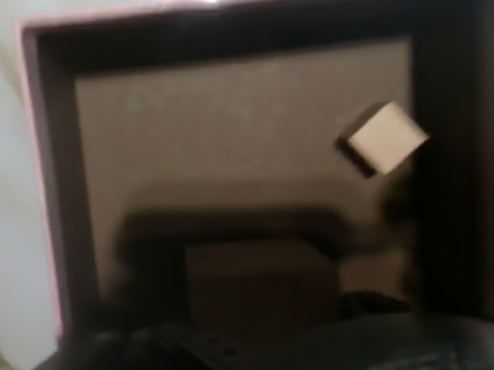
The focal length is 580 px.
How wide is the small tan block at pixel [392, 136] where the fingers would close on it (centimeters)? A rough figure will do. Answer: About 2 cm.
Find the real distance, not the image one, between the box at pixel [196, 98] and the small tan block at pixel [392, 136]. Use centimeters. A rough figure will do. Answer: Somewhere around 8 cm.
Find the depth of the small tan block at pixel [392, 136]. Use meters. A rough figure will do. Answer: The camera is 0.22 m from the small tan block at pixel [392, 136].
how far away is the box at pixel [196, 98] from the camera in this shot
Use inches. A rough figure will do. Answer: 10 in or so.
